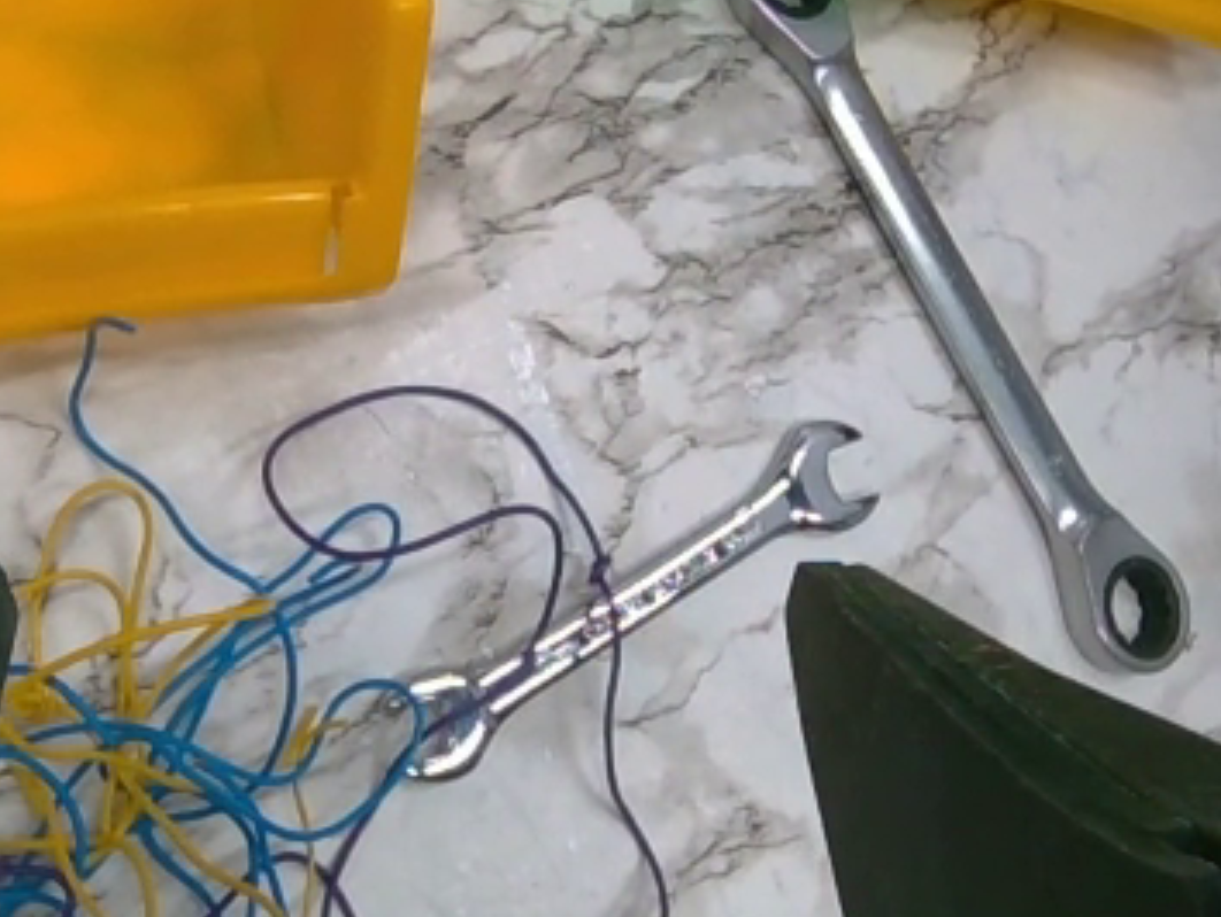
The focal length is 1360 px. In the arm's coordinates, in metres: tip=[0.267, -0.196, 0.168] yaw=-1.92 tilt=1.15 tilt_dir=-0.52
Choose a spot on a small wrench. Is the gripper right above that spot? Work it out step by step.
Small wrench: at (467, 704)
Spot straight below the gripper: (187, 681)
Gap right in the image ≈ 0.063 m
Gap up in the image ≈ -0.005 m
Image right, in the arm's axes = (cos(yaw), sin(yaw)) = (cos(-1.92), sin(-1.92)) = (-0.342, -0.940)
Image up, in the arm's axes = (-sin(yaw), cos(yaw)) = (0.940, -0.342)
Move = gap right × image right + gap up × image up = 0.063 × (-0.342, -0.940) + (-0.005) × (0.940, -0.342) = (-0.026, -0.058) m
New position = tip + move = (0.267, -0.196) + (-0.026, -0.058) = (0.241, -0.254) m
Length of the move = √((-0.026)² + (-0.058)²) = 0.064 m
Lined up (within 0.02 m)? 0.064 ≥ 0.02, so no
